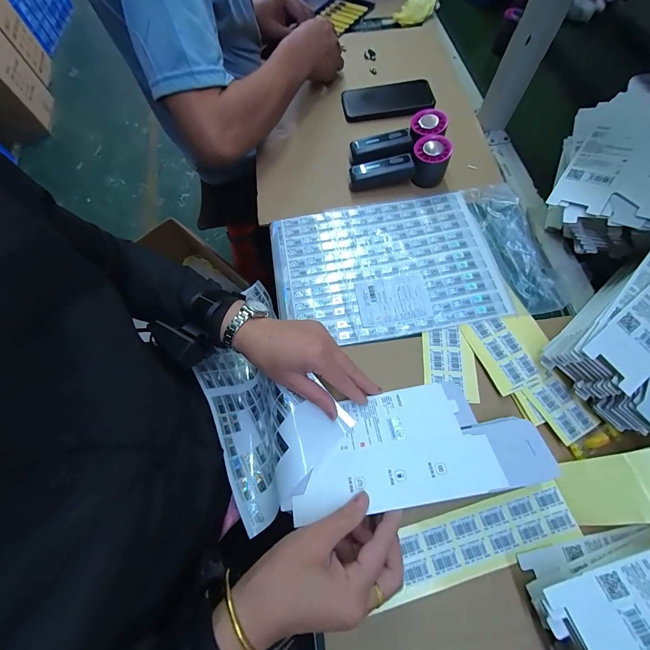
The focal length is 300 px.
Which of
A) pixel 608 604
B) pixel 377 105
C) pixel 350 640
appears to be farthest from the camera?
pixel 377 105

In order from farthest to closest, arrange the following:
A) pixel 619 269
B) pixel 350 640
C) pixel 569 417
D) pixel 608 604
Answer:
1. pixel 619 269
2. pixel 569 417
3. pixel 350 640
4. pixel 608 604

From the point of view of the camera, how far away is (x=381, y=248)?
1.493ft

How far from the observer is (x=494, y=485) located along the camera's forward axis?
0.291 meters

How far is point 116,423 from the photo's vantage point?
0.202 m

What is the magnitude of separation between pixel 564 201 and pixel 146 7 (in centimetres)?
56.4

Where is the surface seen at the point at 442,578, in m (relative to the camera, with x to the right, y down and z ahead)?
(0.121, 0.261, 0.304)

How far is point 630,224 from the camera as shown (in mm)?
356

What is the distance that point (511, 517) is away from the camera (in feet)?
1.056

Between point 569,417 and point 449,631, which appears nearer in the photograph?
point 449,631

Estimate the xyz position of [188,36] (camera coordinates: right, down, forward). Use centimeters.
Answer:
(-16.6, -35.2, 36.0)

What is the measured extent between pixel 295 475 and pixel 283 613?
4.25 inches

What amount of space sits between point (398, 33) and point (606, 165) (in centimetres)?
57.3

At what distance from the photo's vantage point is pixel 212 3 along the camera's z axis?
40.5 cm

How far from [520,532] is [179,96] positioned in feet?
2.179

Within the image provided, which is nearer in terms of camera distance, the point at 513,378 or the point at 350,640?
the point at 350,640

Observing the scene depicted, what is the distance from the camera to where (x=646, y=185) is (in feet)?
1.188

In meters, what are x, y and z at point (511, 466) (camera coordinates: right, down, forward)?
(0.188, 0.143, 0.299)

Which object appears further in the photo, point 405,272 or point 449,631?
point 405,272

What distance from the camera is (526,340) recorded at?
0.386 metres

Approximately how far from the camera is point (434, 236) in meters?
0.455

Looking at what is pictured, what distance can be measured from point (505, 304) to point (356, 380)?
23.8cm

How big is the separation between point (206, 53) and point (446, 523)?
0.637m
